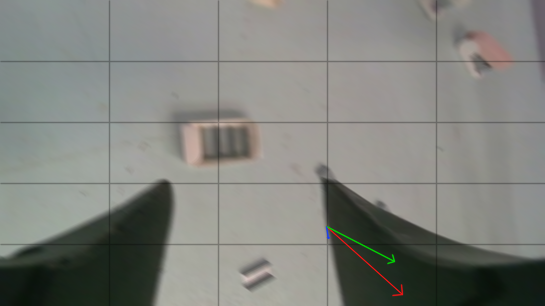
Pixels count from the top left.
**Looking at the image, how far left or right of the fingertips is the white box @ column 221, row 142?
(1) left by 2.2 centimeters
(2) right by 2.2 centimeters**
(1)

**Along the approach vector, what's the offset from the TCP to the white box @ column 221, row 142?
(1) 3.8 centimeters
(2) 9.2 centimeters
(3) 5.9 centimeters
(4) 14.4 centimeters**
(2)

